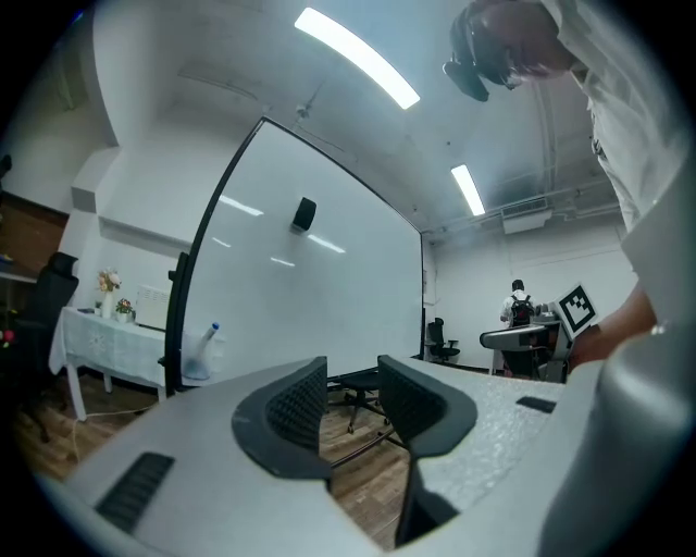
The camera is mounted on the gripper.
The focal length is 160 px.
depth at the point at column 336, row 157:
2.0 m
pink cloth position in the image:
not found
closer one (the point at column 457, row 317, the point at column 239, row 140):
the point at column 239, row 140
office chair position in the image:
column 359, row 386
